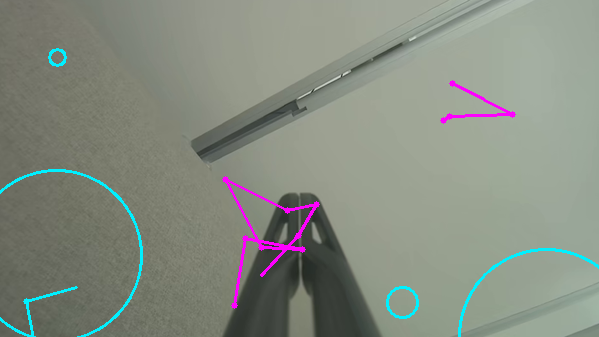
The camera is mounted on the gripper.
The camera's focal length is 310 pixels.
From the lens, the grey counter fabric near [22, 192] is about 175 millimeters away.
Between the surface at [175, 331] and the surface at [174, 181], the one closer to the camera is the surface at [175, 331].
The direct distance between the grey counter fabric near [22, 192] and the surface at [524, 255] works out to 1192 millimeters.
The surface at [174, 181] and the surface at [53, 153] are 129 millimeters apart.
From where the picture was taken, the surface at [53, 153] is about 207 millimeters away.
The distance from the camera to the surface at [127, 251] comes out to 225 millimeters.
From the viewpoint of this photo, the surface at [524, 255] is 947 millimeters away.
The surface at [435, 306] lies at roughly 1040 millimeters from the camera.
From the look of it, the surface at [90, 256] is 195 millimeters from the camera.
